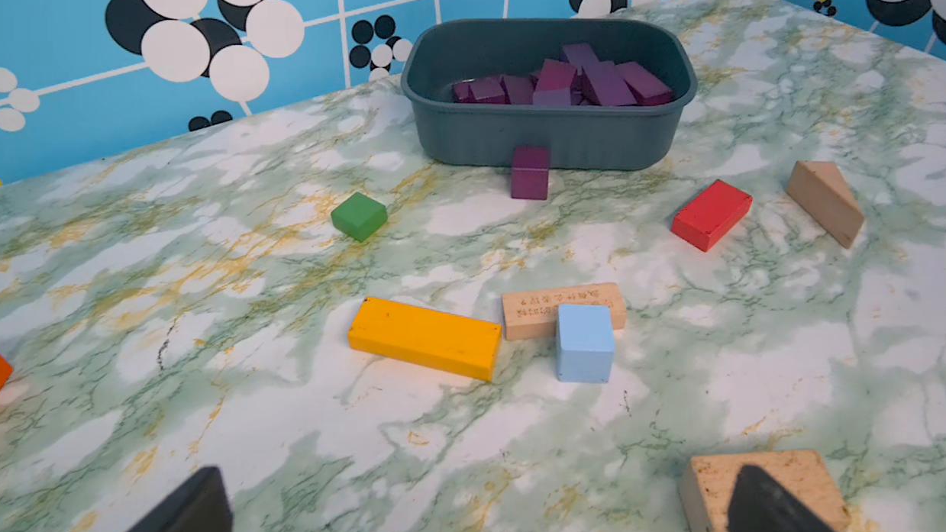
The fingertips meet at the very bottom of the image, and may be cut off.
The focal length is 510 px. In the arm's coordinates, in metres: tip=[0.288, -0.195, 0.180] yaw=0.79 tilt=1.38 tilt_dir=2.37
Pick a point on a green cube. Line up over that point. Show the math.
Green cube: pixel (359, 216)
Spot straight below the gripper: below the picture
Error right in the picture ≈ -0.086 m
Error up in the picture ≈ 0.258 m
Picture right, in the arm's axes = (cos(yaw), sin(yaw)) = (cos(0.79), sin(0.79)) = (0.704, 0.710)
Picture up, in the arm's axes = (-sin(yaw), cos(yaw)) = (-0.710, 0.704)
Move = error right × picture right + error up × picture up = -0.086 × (0.704, 0.710) + 0.258 × (-0.710, 0.704) = (-0.244, 0.121) m
New position = tip + move = (0.288, -0.195) + (-0.244, 0.121) = (0.044, -0.074) m
Distance to move = √((-0.244)² + 0.121²) = 0.272 m
Lined up already (within 0.02 m)? 0.272 ≥ 0.02, so no
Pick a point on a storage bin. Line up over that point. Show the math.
Storage bin: pixel (544, 137)
Spot straight below the gripper: below the picture
Error right in the picture ≈ 0.058 m
Error up in the picture ≈ 0.312 m
Picture right, in the arm's axes = (cos(yaw), sin(yaw)) = (cos(0.79), sin(0.79)) = (0.704, 0.710)
Picture up, in the arm's axes = (-sin(yaw), cos(yaw)) = (-0.710, 0.704)
Move = error right × picture right + error up × picture up = 0.058 × (0.704, 0.710) + 0.312 × (-0.710, 0.704) = (-0.181, 0.261) m
New position = tip + move = (0.288, -0.195) + (-0.181, 0.261) = (0.107, 0.066) m
Distance to move = √((-0.181)² + 0.261²) = 0.318 m
Lined up already (within 0.02 m)? 0.318 ≥ 0.02, so no
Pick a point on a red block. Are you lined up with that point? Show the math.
Red block: pixel (711, 214)
Spot straight below the gripper: below the picture
Error right in the picture ≈ 0.174 m
Error up in the picture ≈ 0.247 m
Picture right, in the arm's axes = (cos(yaw), sin(yaw)) = (cos(0.79), sin(0.79)) = (0.704, 0.710)
Picture up, in the arm's axes = (-sin(yaw), cos(yaw)) = (-0.710, 0.704)
Move = error right × picture right + error up × picture up = 0.174 × (0.704, 0.710) + 0.247 × (-0.710, 0.704) = (-0.053, 0.297) m
New position = tip + move = (0.288, -0.195) + (-0.053, 0.297) = (0.235, 0.102) m
Distance to move = √((-0.053)² + 0.297²) = 0.302 m
Lined up (within 0.02 m)? 0.302 ≥ 0.02, so no
